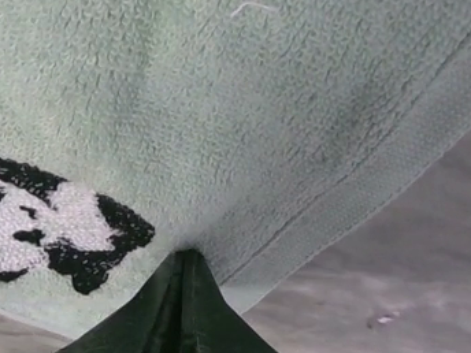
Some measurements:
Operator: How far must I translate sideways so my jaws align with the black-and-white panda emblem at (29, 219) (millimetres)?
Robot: 39 mm to the left to line up with the black-and-white panda emblem at (29, 219).
